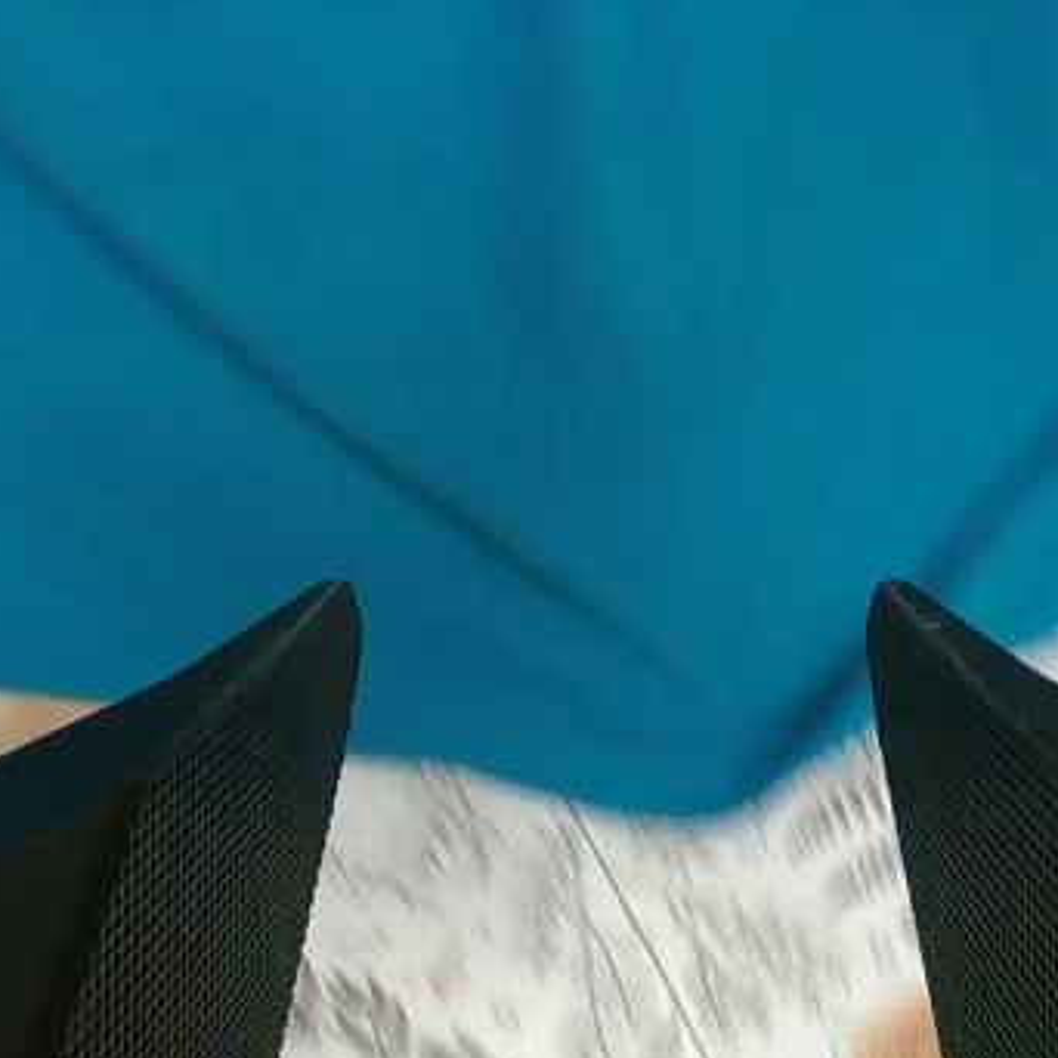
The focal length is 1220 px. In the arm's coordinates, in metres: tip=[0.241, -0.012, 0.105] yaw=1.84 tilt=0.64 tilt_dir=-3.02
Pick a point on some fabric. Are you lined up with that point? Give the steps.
Fabric: at (601, 177)
Where the gripper would land if it went straight down: (564, 441)
Error right in the picture ≈ 0.006 m
Error up in the picture ≈ 0.049 m
Picture right, in the arm's axes = (cos(yaw), sin(yaw)) = (cos(1.84), sin(1.84)) = (-0.266, 0.964)
Picture up, in the arm's axes = (-sin(yaw), cos(yaw)) = (-0.964, -0.266)
Move = error right * picture right + error up * picture up = 0.006 * (-0.266, 0.964) + 0.049 * (-0.964, -0.266) = (-0.049, -0.007) m
Target = tip + move = (0.241, -0.012) + (-0.049, -0.007) = (0.192, -0.019) m
Distance to move = sqrt((-0.049)^2 + (-0.007)^2) = 0.049 m
Lined up (within 0.02 m)? 0.049 >= 0.02, so no
